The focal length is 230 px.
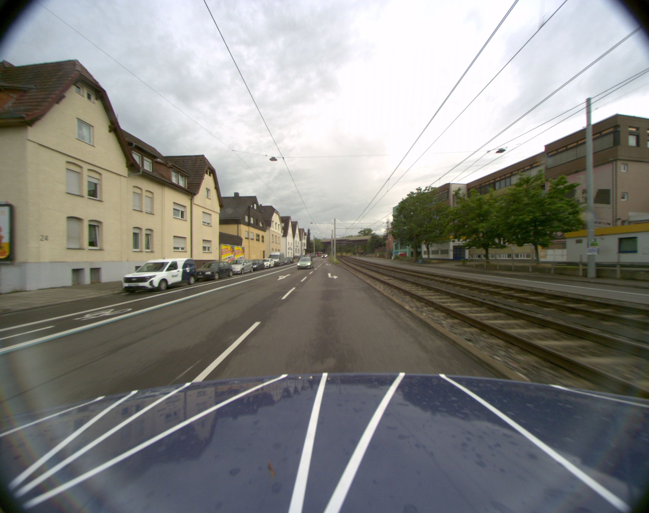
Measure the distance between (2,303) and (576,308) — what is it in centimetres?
2140

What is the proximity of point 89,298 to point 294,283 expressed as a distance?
1003 centimetres

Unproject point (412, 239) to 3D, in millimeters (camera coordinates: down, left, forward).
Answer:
(-4307, -18801, 49603)

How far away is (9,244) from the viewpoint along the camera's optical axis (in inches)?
438

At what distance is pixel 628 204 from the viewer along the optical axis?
82.7 feet

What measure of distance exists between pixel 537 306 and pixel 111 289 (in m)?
20.6

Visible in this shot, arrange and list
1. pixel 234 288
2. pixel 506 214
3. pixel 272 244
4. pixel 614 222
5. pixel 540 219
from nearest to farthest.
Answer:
pixel 234 288 → pixel 540 219 → pixel 506 214 → pixel 614 222 → pixel 272 244

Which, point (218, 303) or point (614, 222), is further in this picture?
point (614, 222)

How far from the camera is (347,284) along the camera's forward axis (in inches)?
576

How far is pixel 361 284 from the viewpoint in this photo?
563 inches

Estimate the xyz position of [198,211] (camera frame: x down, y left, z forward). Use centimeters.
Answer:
(-518, 1388, 2478)

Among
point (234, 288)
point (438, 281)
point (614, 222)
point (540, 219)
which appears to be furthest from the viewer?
point (614, 222)

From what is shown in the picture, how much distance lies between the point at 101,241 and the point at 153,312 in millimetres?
11539

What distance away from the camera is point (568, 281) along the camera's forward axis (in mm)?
16060

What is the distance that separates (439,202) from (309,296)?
163 ft

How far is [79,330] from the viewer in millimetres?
5997

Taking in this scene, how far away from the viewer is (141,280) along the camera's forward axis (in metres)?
11.3

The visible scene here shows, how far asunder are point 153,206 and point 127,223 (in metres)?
2.99

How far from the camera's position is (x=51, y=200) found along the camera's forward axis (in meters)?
12.2

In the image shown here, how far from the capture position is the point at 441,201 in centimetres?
5001

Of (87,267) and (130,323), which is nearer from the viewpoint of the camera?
(130,323)

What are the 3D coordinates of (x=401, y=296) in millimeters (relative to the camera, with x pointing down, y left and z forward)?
(1601, -3249, 9822)

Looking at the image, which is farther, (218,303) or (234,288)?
(234,288)
